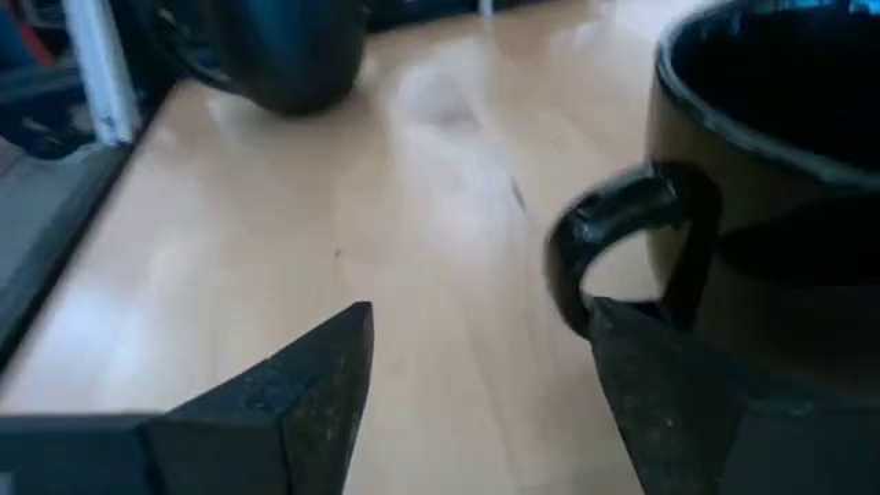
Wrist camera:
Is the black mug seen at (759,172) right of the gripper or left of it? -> right
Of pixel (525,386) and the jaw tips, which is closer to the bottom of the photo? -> Pixel (525,386).
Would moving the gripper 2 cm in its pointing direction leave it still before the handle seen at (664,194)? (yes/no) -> No.
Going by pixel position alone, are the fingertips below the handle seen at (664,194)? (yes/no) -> Yes.
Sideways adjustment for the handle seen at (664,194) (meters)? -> right: 0.044
